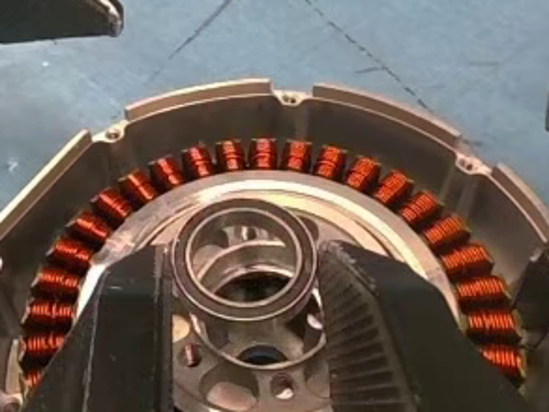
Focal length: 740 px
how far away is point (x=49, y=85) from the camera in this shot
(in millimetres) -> 199 mm.
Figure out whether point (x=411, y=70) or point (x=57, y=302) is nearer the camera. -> Point (x=57, y=302).
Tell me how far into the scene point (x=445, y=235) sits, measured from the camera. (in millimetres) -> 129 mm.
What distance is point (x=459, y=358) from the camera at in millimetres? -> 76 mm.
